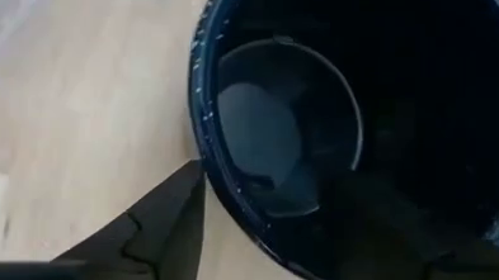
How much lateral travel brings the tool tip in line with the black mug near (372, 96)? 0.05 m right
With 0.02 m more along my pointing direction, would I still be short of the black mug near (372, 96)? Return a boolean. True
